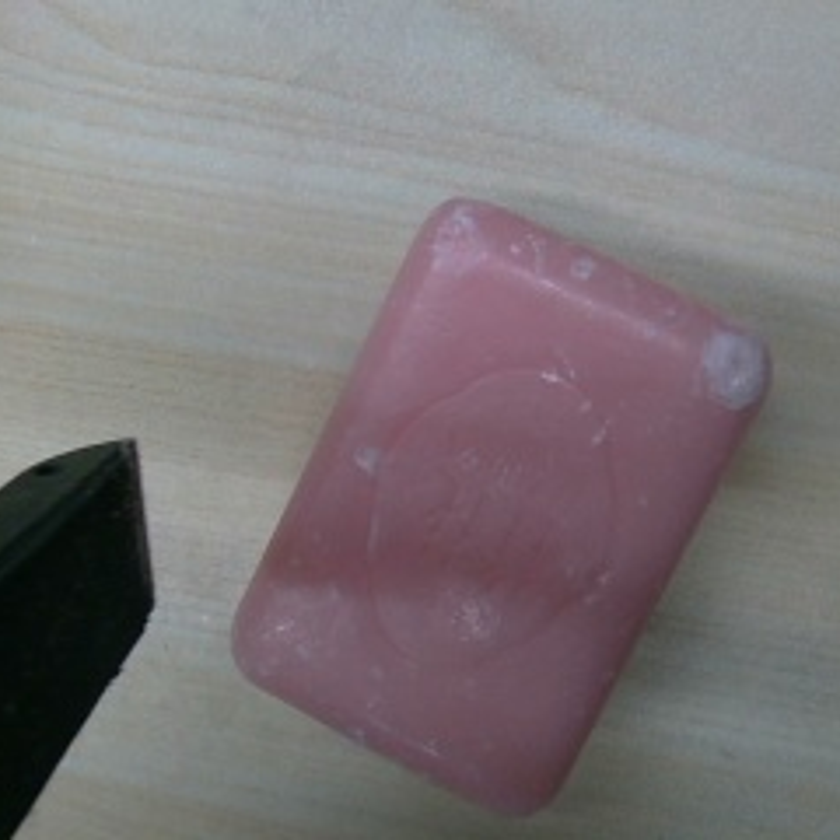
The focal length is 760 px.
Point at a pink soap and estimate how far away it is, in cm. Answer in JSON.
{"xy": [502, 509], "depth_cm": 10.1}
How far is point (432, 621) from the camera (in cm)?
10.2
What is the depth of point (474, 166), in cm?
13.0
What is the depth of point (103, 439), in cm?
13.9
